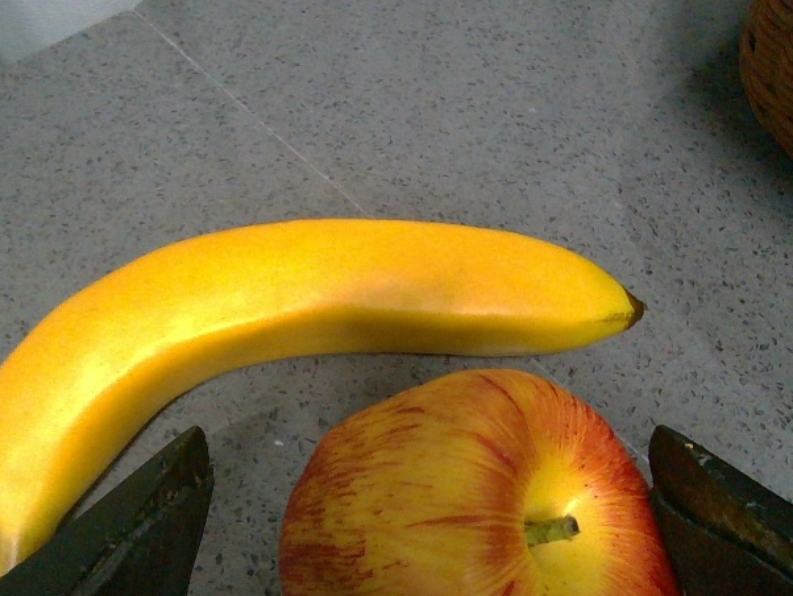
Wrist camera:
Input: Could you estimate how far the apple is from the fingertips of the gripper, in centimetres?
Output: Around 2.6cm to the apple.
